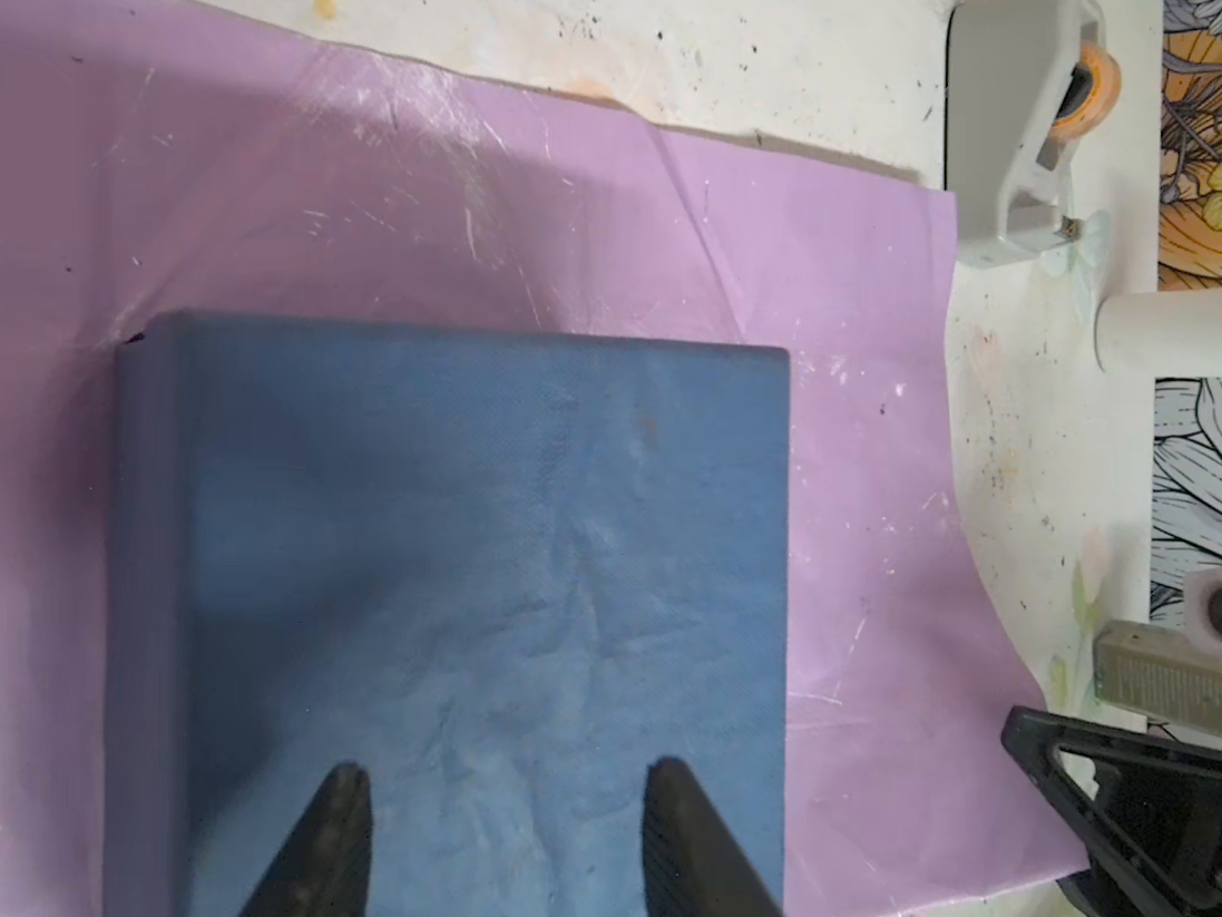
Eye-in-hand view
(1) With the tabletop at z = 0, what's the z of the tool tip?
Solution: 4.0 in
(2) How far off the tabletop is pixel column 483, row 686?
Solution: 2.9 in
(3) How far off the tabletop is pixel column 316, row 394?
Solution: 3.0 in
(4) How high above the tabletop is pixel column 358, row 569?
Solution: 3.0 in
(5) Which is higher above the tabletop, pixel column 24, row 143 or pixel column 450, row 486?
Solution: pixel column 450, row 486
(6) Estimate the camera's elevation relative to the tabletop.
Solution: 7.0 in
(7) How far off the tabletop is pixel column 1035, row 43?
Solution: 1.5 in
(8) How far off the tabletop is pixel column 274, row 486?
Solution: 3.0 in
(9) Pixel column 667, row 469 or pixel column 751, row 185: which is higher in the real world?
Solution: pixel column 667, row 469
